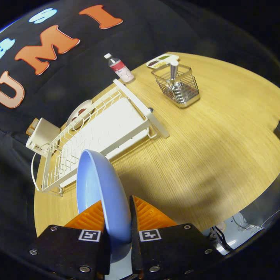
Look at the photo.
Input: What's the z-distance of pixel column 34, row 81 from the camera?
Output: About 0.480m.
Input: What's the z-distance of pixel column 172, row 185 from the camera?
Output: About 0.216m.
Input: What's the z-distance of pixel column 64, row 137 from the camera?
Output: About 0.566m.
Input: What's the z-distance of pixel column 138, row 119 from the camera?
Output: About 0.351m.
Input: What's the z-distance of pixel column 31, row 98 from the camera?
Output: About 0.548m.
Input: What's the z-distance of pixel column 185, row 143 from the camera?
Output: About 0.248m.
